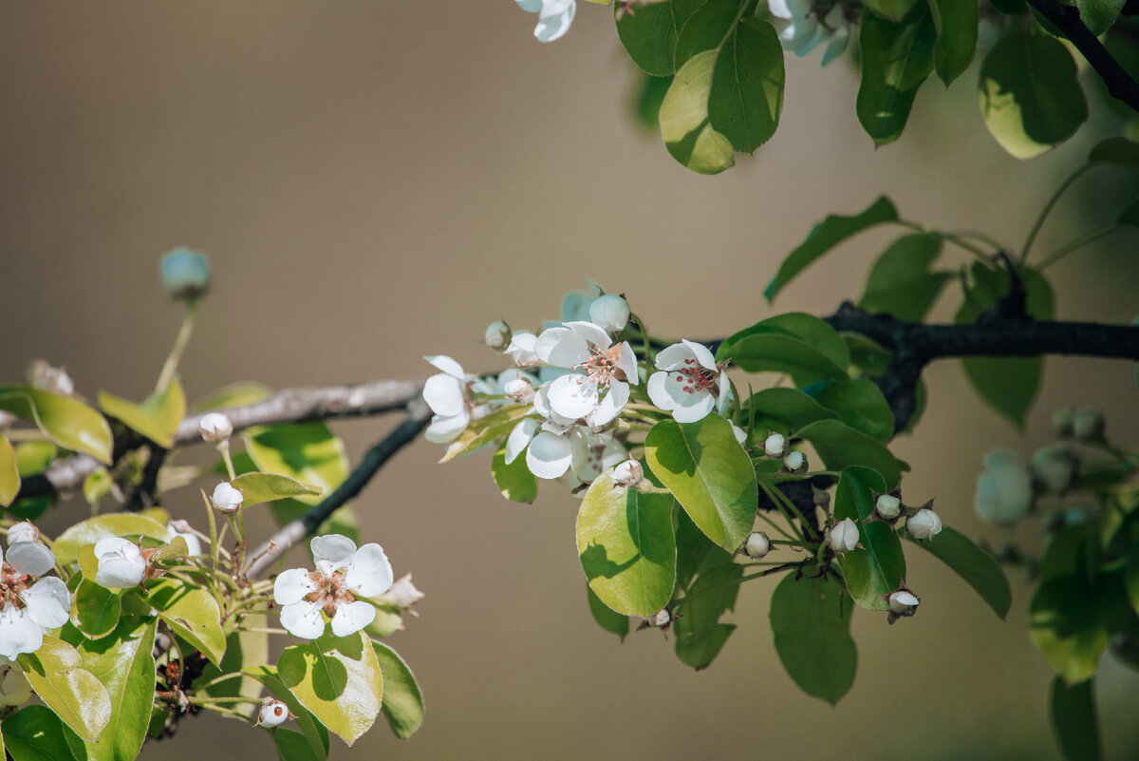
The longest measurement of the glossy leaf at 627,545 is around 0.042 m.
The range from the camera to the glossy leaf at 627,545 is 0.288 m.
In reality, the glossy leaf at 627,545 is 0.026 m wide.
